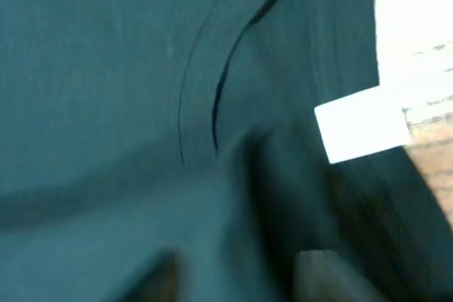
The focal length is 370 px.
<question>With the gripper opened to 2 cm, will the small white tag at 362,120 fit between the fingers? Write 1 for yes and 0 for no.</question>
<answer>0</answer>
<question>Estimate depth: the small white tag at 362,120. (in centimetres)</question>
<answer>17 cm.</answer>
